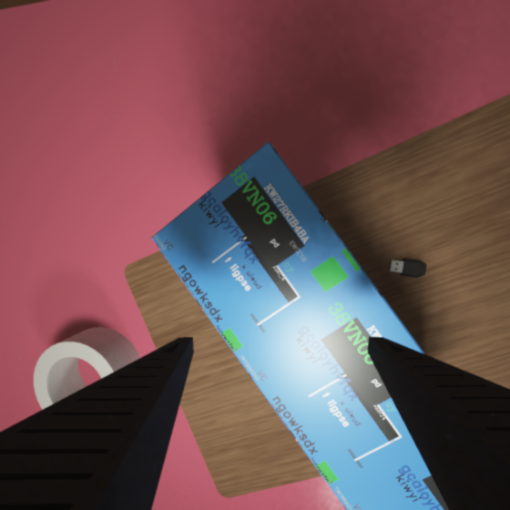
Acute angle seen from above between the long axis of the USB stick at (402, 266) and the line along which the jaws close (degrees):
6
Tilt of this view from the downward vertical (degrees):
11
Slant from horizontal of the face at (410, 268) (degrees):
0
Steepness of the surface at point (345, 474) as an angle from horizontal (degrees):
0
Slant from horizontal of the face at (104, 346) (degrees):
90
